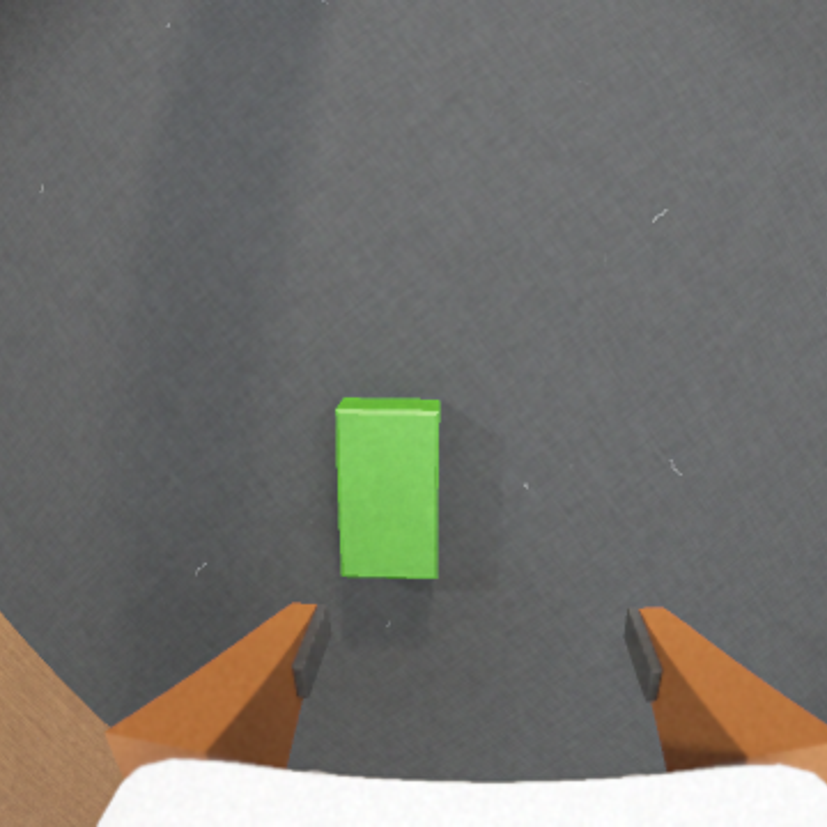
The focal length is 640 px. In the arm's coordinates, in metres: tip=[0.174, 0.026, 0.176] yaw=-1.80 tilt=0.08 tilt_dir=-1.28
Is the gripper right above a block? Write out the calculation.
Block: pixel (387, 488)
Where the gripper would land: (461, 491)
Offset right in the image ≈ -0.022 m
Offset up in the image ≈ 0.007 m
Image right, in the arm's axes = (cos(yaw), sin(yaw)) = (cos(-1.80), sin(-1.80)) = (-0.227, -0.974)
Image up, in the arm's axes = (-sin(yaw), cos(yaw)) = (0.974, -0.227)
Move = offset right × image right + offset up × image up = -0.022 × (-0.227, -0.974) + 0.007 × (0.974, -0.227) = (0.012, 0.020) m
Goal = tip + move = (0.174, 0.026) + (0.012, 0.020) = (0.186, 0.046) m
Distance to move = √(0.012² + 0.020²) = 0.023 m
Lined up (within 0.02 m)? 0.023 ≥ 0.02, so no
